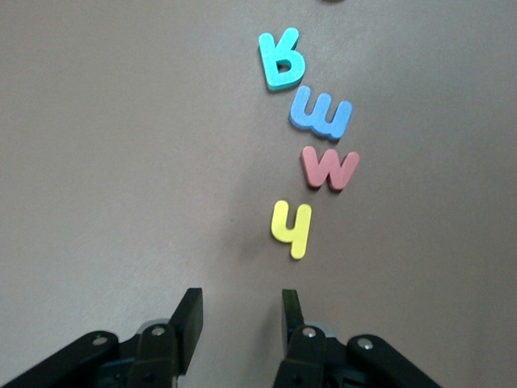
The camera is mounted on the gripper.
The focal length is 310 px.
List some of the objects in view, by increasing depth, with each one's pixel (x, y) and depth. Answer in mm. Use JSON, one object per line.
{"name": "yellow number four", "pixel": [297, 236], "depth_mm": 194}
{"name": "pink letter W", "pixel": [339, 174], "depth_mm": 194}
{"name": "blue letter E", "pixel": [273, 56], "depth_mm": 195}

